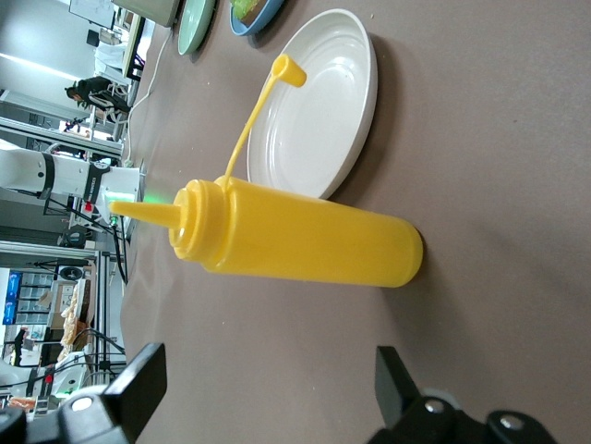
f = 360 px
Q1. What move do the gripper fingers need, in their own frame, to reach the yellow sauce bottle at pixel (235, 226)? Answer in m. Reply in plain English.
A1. To get to the yellow sauce bottle at pixel (235, 226): 0.016 m left, 0.059 m up and 0.002 m back.

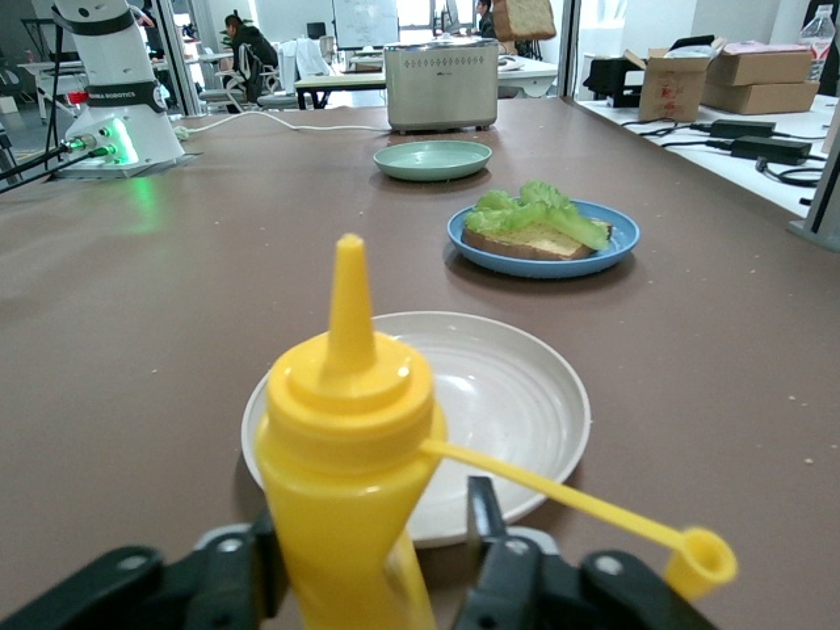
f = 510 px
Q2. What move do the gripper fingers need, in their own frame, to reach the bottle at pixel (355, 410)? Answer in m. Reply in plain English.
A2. To get to the bottle at pixel (355, 410): 0.003 m left, 0.050 m up and 0.063 m back.

